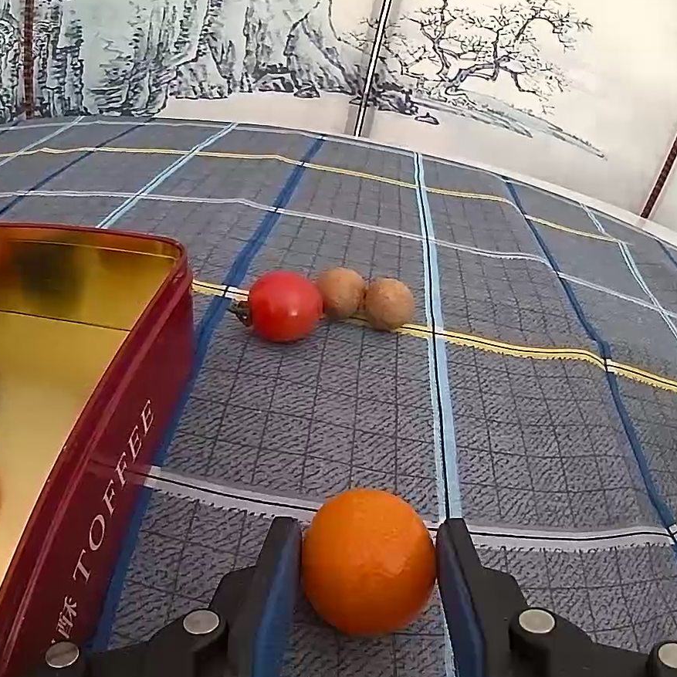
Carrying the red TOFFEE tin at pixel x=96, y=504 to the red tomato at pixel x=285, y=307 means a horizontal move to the right in the frame.
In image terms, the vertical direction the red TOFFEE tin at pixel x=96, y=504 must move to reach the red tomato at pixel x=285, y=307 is up.
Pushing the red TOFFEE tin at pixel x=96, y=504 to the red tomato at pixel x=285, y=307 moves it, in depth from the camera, farther
